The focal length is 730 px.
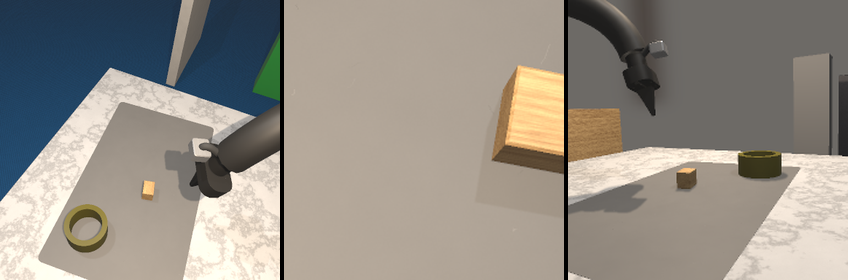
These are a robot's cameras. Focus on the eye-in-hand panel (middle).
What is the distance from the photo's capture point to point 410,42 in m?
0.29

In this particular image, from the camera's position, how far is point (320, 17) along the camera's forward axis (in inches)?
11.48

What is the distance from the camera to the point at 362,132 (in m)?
0.28

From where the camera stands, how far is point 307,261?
27.2 cm

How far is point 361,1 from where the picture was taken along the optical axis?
29.4 cm

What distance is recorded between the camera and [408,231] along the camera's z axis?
27.7 cm

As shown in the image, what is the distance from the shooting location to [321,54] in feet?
0.95
